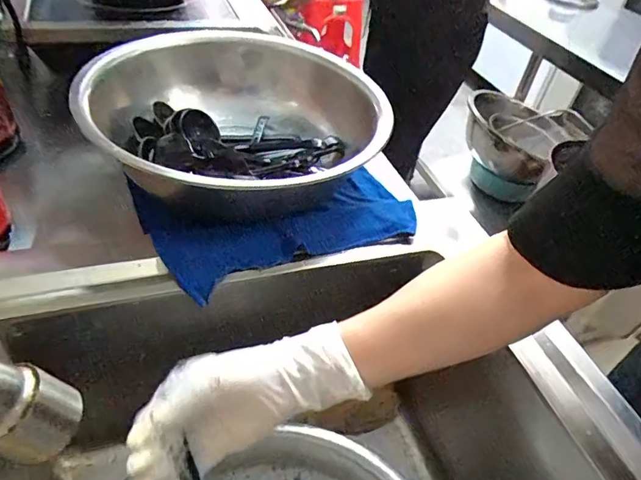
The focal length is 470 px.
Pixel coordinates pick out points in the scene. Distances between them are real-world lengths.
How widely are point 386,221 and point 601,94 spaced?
2.153 meters

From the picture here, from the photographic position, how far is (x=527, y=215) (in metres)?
1.477

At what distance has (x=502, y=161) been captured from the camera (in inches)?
65.97

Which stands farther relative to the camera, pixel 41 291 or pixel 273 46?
pixel 273 46

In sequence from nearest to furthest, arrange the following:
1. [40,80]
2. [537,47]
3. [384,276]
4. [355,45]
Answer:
[384,276], [40,80], [537,47], [355,45]

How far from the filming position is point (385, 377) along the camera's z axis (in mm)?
381

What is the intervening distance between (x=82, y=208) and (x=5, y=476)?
1.162 ft

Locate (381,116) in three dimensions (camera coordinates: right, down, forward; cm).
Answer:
(6.9, -14.0, 52.9)

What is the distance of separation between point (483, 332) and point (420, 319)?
52mm

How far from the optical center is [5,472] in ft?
1.715

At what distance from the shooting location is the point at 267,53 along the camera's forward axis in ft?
2.119

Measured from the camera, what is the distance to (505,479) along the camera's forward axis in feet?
1.837

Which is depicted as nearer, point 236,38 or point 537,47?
point 236,38

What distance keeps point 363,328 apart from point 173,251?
20.4 cm

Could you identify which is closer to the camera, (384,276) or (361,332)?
(361,332)

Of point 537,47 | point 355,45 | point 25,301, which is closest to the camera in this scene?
point 25,301

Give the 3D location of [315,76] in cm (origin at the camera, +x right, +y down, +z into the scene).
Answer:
(-0.7, -23.2, 66.2)

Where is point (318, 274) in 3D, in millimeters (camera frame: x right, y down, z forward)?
(-2, 36, 490)

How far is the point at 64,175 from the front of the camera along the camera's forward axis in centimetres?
65.3

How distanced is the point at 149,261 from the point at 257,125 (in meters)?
0.299

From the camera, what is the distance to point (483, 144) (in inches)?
66.44

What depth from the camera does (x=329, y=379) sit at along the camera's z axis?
0.374m

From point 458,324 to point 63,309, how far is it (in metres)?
0.338
